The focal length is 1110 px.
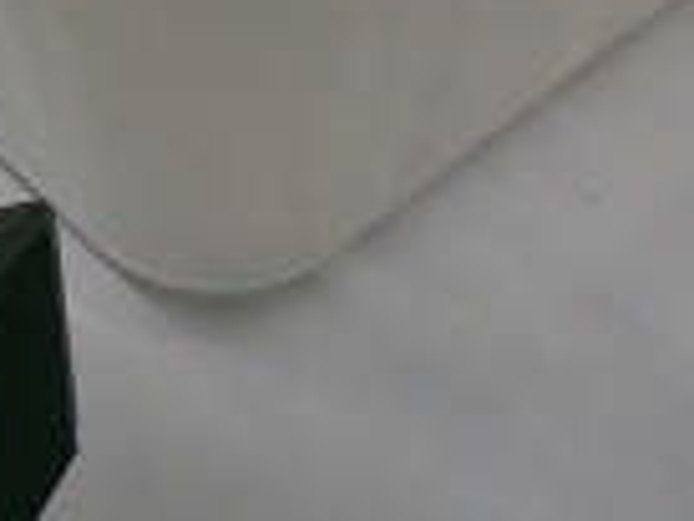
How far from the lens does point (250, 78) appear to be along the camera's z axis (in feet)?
0.42

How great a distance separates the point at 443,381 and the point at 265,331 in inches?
1.10

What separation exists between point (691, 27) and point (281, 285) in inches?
4.43

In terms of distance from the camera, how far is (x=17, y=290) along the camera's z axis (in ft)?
0.28

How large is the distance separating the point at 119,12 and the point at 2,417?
54mm

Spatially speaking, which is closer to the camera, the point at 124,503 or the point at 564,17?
the point at 124,503

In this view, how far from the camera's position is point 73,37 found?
0.428ft

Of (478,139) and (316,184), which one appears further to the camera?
(478,139)

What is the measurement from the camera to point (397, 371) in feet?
0.55

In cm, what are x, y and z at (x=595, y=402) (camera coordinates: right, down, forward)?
(3.8, 2.2, 16.9)

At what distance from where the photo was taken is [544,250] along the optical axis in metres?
0.19

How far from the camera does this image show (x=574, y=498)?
0.522 ft

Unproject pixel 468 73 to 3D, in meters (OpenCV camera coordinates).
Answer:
(0.018, -0.028, 0.164)

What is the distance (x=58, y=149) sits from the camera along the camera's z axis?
0.507 feet

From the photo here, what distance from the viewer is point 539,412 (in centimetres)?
16.7

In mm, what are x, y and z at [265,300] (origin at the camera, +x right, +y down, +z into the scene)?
(-12, 6, 173)

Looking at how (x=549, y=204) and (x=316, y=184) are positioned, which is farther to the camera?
(x=549, y=204)

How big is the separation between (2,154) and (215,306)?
0.04 m

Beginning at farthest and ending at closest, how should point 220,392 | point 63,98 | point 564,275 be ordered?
point 564,275 > point 220,392 > point 63,98

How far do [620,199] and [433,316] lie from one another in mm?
45

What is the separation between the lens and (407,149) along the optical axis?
16.5 centimetres

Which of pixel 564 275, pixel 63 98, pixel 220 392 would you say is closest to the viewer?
pixel 63 98
